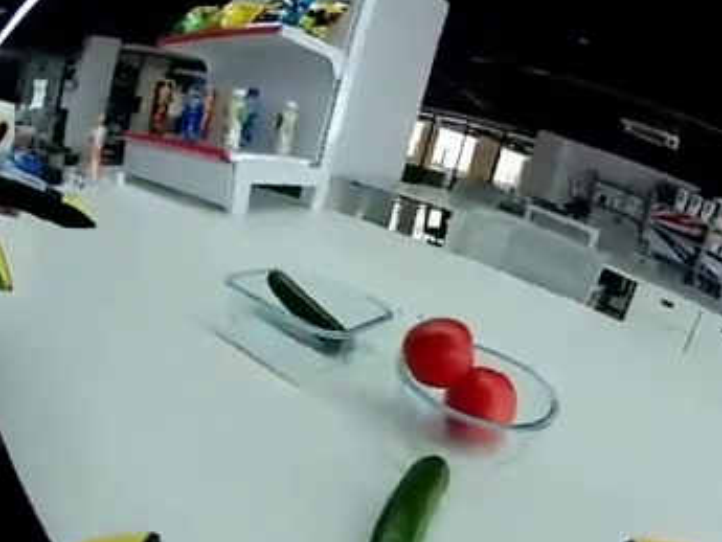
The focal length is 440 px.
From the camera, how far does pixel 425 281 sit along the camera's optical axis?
0.93 metres

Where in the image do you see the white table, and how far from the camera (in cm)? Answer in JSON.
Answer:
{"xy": [181, 457], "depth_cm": 30.5}

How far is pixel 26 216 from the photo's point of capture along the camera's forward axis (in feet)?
2.72

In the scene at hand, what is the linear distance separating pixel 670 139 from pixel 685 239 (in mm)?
2429

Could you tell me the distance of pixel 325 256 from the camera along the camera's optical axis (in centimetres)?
94.6

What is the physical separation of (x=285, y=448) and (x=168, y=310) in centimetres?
29.3

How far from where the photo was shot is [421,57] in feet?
11.36

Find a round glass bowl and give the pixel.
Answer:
(530, 396)

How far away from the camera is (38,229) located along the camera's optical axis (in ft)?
2.49

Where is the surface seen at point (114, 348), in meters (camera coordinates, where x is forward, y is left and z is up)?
(0.430, 0.276, -0.076)

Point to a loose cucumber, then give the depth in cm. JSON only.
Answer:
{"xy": [402, 538], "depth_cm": 24.1}

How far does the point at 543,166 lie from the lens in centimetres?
665.8

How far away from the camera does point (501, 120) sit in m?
6.33

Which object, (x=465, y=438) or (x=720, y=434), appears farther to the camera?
(x=720, y=434)

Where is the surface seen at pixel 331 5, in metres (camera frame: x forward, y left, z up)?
(1.240, 0.108, 0.864)

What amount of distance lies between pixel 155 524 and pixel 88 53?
8.06 m

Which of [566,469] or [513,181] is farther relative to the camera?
[513,181]

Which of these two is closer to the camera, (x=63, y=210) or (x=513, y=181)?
(x=63, y=210)

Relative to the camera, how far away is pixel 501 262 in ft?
4.15

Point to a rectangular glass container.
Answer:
[306,314]

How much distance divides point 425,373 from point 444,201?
2750mm
